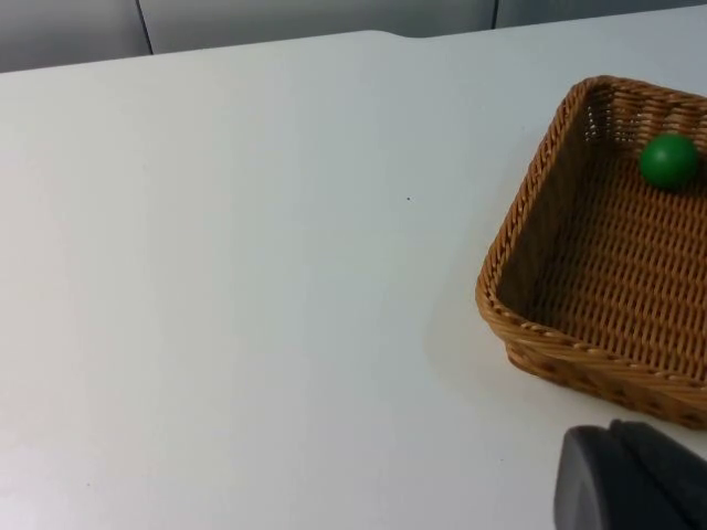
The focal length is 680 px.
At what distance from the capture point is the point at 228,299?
1.691ft

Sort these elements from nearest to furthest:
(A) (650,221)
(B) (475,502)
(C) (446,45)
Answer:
(B) (475,502) < (A) (650,221) < (C) (446,45)

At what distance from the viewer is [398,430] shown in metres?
0.438

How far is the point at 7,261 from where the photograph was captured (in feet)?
1.800

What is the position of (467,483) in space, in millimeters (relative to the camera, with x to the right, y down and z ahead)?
(67, 125, 413)

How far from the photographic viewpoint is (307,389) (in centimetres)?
46.1

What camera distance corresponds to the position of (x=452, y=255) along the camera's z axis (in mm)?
537

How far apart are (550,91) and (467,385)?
14.13 inches

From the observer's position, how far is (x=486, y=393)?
453 millimetres

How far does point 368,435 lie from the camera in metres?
0.437

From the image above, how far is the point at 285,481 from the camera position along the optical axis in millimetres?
418

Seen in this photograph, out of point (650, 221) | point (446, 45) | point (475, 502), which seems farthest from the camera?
point (446, 45)

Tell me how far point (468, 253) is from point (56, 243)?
335 millimetres

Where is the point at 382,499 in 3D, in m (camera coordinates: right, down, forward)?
(0.015, 0.134, 0.408)

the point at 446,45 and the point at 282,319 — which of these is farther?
the point at 446,45

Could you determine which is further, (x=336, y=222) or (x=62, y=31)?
(x=62, y=31)

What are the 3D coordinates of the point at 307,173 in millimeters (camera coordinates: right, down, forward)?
(-45, -93, 608)

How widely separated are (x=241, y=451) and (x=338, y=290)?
5.67 inches

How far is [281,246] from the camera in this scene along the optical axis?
1.805ft

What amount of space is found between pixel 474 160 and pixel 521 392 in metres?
0.242

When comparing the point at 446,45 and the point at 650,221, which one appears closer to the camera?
the point at 650,221

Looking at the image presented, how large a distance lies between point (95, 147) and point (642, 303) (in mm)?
495

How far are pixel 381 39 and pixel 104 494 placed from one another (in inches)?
21.65
